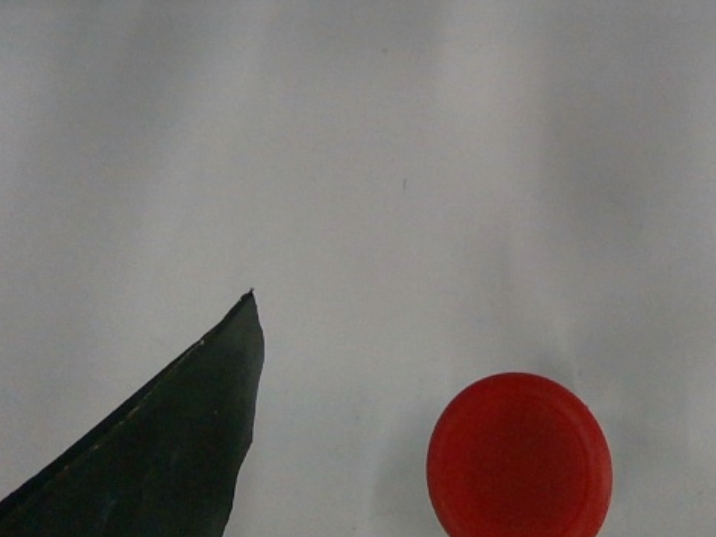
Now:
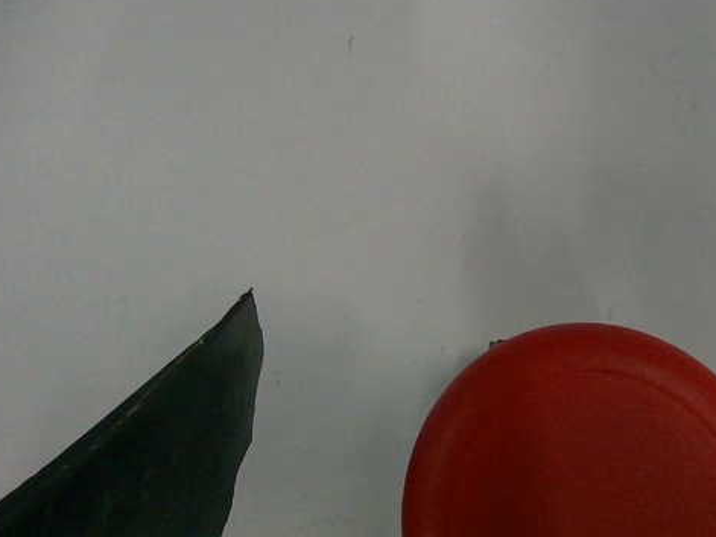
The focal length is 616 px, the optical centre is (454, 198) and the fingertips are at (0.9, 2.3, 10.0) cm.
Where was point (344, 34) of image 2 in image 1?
[399, 177]
